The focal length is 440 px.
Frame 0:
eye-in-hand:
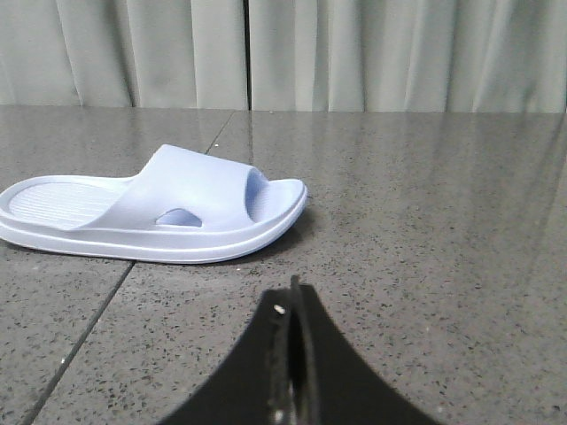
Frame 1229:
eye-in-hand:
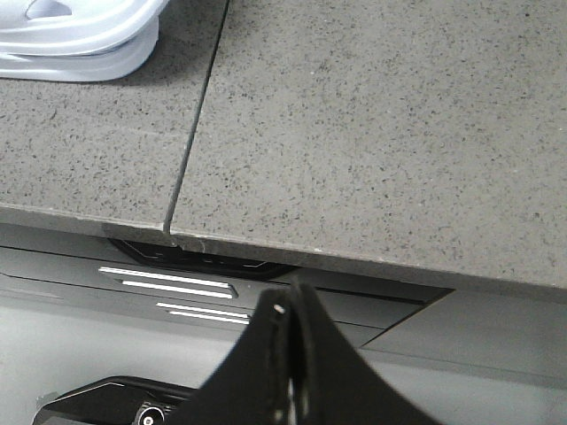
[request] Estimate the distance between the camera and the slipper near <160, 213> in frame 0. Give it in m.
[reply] About 0.296 m.
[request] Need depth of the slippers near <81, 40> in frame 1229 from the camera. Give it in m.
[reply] About 0.273 m.
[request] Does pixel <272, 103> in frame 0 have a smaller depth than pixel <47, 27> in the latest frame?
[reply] No.
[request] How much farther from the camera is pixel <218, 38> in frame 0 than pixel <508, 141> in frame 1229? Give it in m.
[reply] 0.404 m.
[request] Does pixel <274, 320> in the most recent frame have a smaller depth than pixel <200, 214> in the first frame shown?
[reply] Yes.
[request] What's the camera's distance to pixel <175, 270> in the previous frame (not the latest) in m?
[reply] About 0.296 m.
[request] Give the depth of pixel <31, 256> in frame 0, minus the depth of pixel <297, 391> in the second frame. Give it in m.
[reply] 0.212 m.
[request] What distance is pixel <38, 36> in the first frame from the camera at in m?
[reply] About 0.713 m.
